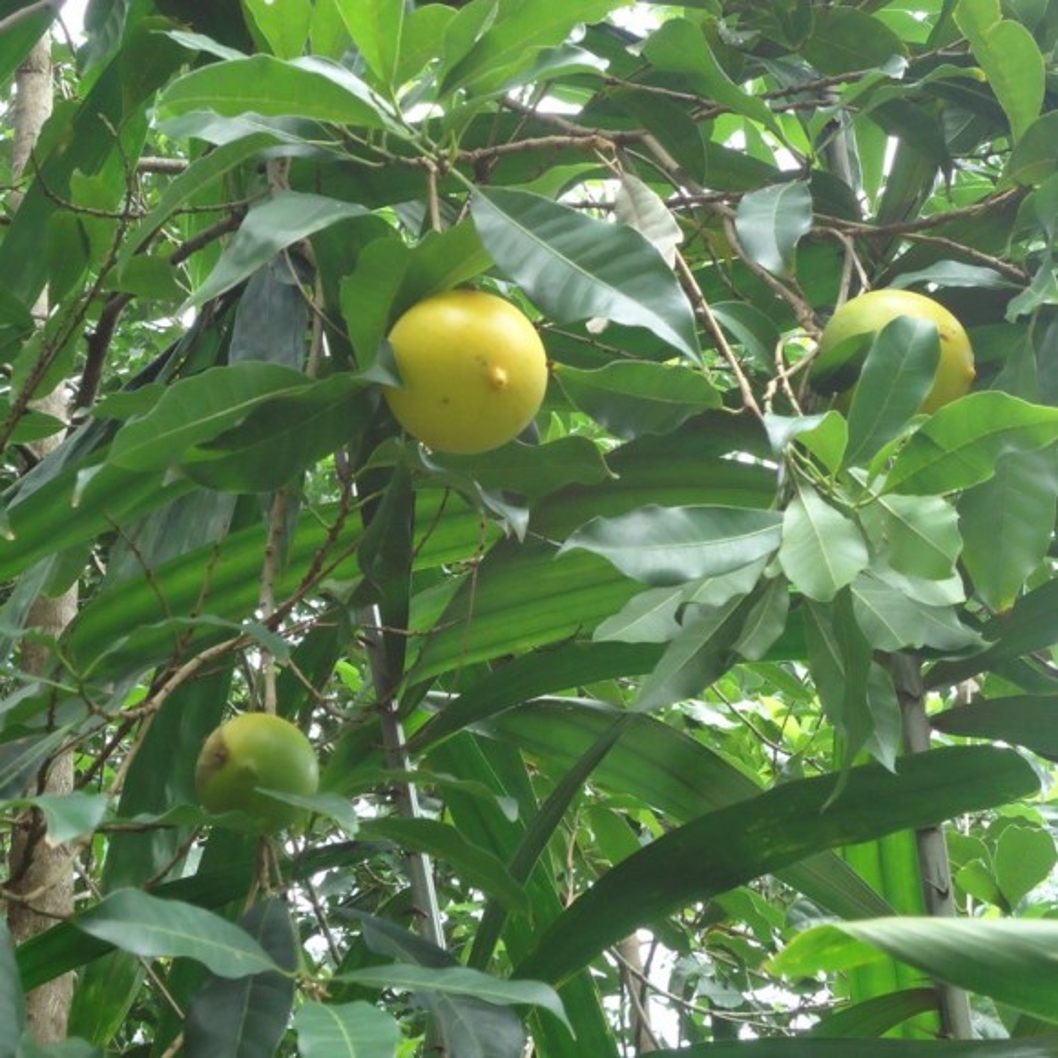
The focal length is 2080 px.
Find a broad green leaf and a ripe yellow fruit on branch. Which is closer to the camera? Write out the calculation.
Broad green leaf: at (776, 841), depth ≈ 117.6 cm
Ripe yellow fruit on branch: at (466, 371), depth ≈ 102.2 cm
Comparison: 102.2 < 117.6
Closer to the camera: ripe yellow fruit on branch
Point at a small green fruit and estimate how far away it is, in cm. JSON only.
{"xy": [256, 768], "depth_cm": 109.6}
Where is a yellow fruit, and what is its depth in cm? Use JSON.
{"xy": [872, 321], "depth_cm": 111.9}
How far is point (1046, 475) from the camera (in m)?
1.089
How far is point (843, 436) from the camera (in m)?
1.024
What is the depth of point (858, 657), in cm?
103.6
